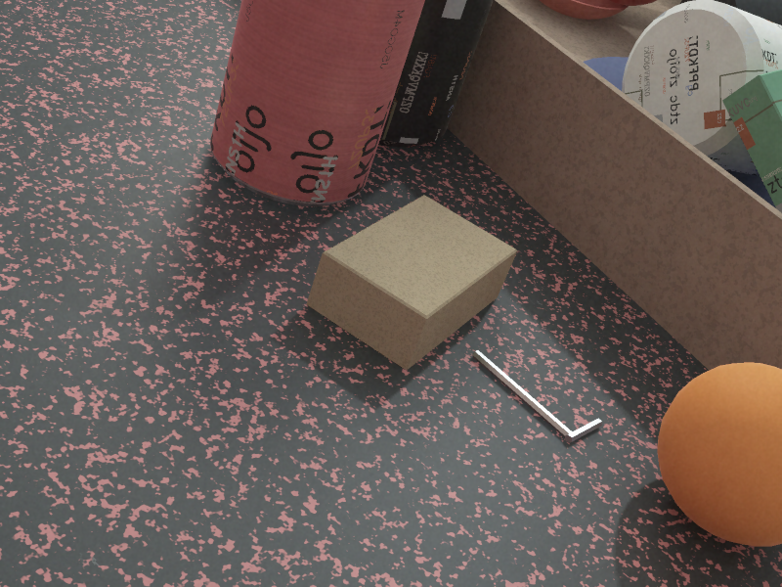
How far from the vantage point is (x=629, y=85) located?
0.589m

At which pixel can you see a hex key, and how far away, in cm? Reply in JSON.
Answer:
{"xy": [534, 403], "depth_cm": 40.9}

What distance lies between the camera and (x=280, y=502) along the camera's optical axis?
33.5 cm

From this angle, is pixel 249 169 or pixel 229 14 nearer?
pixel 249 169

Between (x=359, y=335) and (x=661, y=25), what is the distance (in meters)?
0.276

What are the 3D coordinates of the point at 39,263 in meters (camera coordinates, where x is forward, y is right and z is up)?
(0.394, -0.128, 0.011)

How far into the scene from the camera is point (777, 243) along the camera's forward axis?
1.426ft

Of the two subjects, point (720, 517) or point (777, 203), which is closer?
point (720, 517)

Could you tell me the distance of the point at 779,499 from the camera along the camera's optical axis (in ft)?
1.140

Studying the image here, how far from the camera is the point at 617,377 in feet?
1.458

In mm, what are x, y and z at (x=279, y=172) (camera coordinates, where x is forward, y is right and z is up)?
(464, -48, 52)

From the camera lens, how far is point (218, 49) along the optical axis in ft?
1.916

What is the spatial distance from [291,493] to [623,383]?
0.165 meters

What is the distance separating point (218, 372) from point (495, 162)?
0.238 m

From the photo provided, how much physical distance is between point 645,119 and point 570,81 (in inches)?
1.93

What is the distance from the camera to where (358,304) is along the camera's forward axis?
0.406 meters

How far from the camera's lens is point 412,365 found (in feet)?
1.347

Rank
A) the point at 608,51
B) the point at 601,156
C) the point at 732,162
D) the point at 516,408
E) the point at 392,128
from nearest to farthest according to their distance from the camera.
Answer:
1. the point at 516,408
2. the point at 601,156
3. the point at 392,128
4. the point at 732,162
5. the point at 608,51
